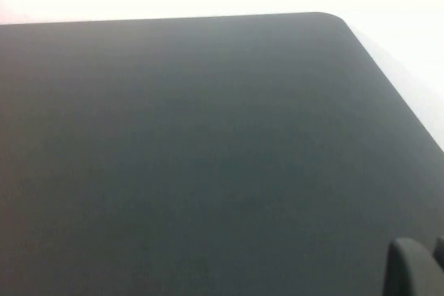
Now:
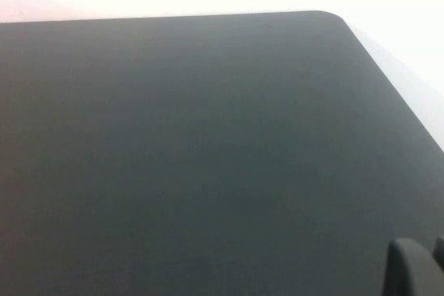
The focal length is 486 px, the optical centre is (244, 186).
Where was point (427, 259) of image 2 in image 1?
on the gripper
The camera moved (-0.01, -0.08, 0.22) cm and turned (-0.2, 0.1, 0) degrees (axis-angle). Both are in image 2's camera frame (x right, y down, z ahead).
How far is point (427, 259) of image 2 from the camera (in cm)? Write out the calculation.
Match in image 1: it moves with the camera, so can't triangulate
Depth ≈ 10.3 cm
